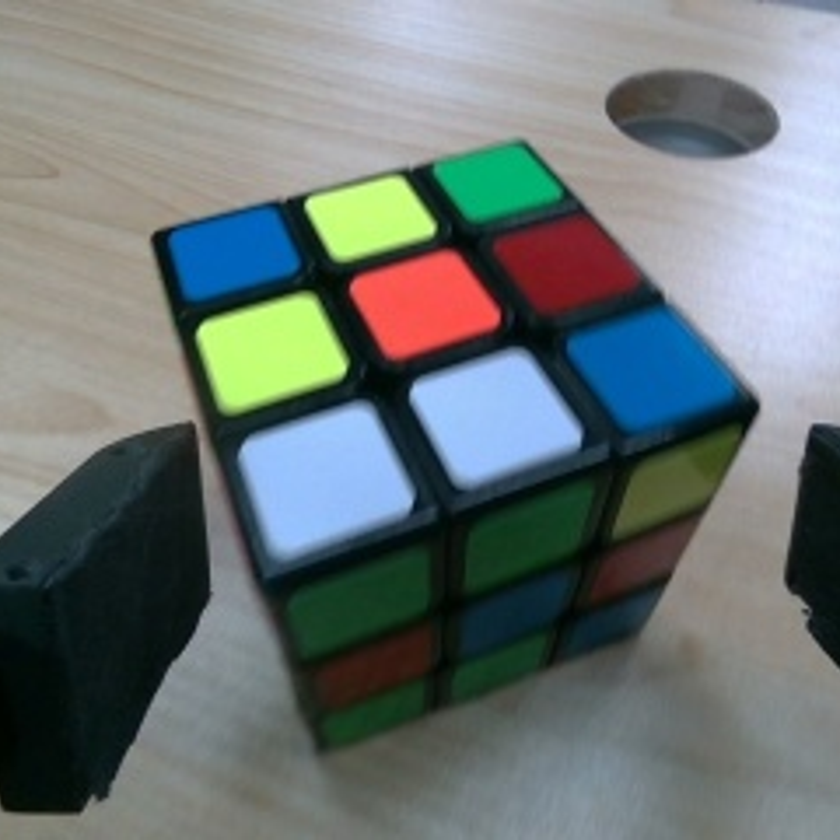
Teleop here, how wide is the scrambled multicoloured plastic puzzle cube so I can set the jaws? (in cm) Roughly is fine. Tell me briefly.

Somewhere near 6 cm.

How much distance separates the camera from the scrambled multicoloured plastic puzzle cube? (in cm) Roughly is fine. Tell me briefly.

Approximately 8 cm.

